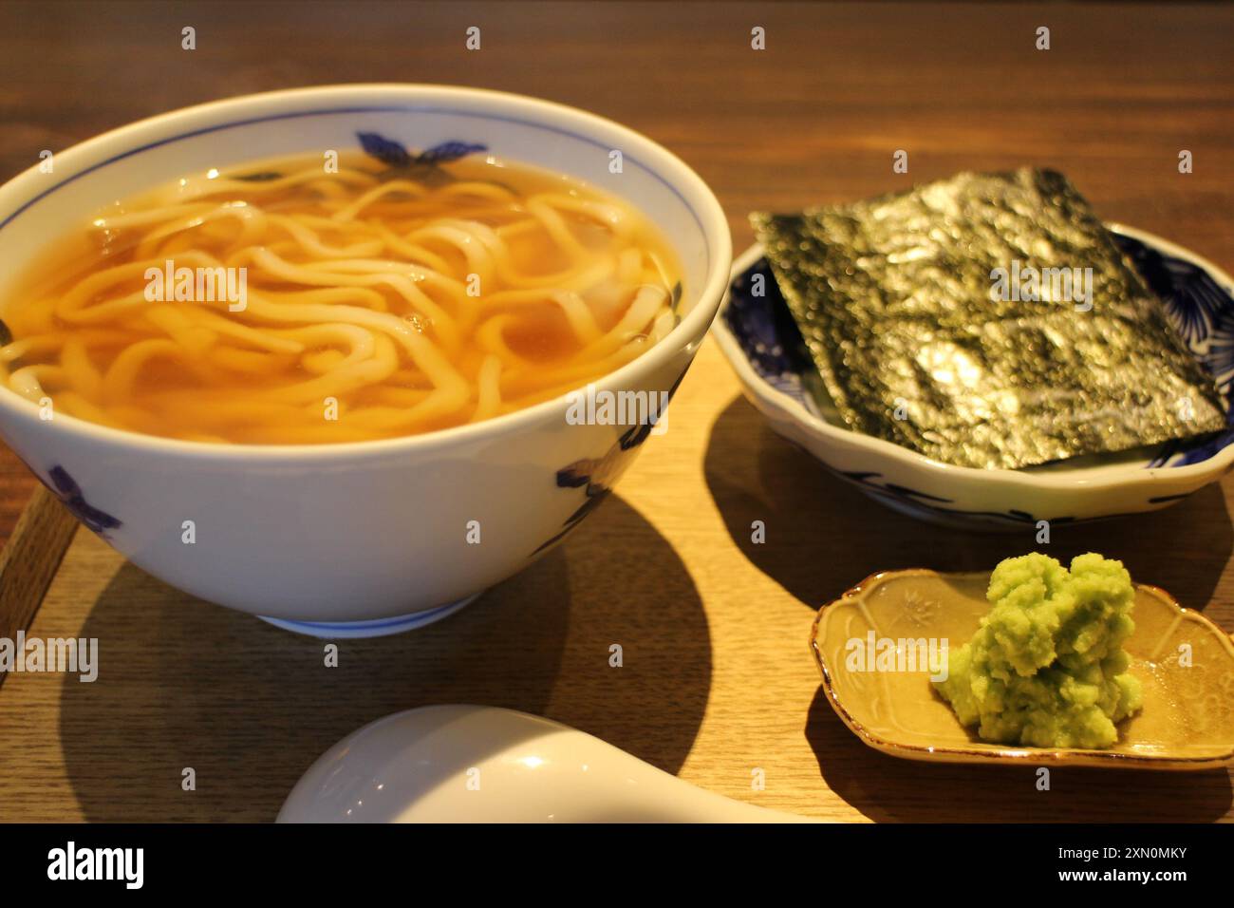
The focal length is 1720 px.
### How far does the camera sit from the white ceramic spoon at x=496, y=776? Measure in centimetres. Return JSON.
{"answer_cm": 31.3}

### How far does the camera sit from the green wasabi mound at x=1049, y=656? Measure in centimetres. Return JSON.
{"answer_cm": 32.6}

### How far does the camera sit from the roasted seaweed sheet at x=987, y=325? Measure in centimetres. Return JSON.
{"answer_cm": 44.6}

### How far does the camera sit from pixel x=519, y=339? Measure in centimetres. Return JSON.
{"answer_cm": 36.3}

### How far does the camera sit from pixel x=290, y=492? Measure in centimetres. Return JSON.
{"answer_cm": 28.8}

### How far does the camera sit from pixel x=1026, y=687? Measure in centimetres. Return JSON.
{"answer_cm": 32.8}

